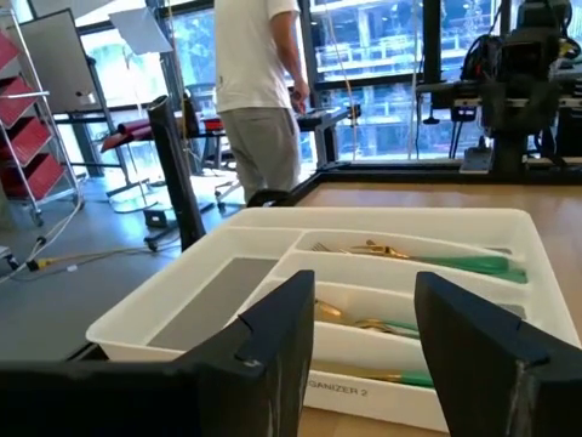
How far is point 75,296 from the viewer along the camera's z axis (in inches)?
97.10

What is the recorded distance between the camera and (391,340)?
0.299 meters

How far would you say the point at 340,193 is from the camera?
30.09 inches

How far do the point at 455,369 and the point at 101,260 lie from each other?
326.1 centimetres

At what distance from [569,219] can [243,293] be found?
437mm

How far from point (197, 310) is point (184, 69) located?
13.333 feet

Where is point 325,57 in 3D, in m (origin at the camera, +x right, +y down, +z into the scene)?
(0.305, -1.399, 3.409)

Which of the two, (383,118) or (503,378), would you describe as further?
(383,118)

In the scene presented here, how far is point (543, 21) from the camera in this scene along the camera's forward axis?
501 mm

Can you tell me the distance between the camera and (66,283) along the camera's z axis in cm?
269.2

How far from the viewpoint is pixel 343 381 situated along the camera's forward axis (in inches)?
10.67

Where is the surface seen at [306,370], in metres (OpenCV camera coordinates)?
(0.004, 0.036, 0.092)

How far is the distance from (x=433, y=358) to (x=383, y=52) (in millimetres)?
3493

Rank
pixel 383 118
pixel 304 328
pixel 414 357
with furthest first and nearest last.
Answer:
pixel 383 118
pixel 414 357
pixel 304 328

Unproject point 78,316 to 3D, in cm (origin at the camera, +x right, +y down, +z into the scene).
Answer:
(-117.2, 54.0, 224.6)

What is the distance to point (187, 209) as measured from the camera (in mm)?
2602

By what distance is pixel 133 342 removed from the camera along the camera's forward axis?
1.232ft

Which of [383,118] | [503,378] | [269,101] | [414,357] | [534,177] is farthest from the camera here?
[383,118]

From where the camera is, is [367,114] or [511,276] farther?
[367,114]

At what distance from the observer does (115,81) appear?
13.930 ft

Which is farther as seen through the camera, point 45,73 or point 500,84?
point 45,73

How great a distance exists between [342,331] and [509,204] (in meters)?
0.409

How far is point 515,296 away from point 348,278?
0.168 m
